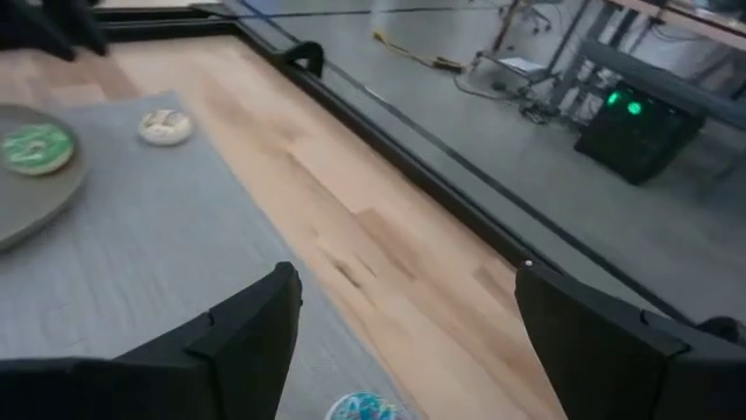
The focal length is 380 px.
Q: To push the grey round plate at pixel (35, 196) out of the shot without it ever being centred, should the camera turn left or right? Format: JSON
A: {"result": "right"}
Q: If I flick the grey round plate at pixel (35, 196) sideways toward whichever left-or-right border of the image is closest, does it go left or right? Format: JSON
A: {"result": "left"}
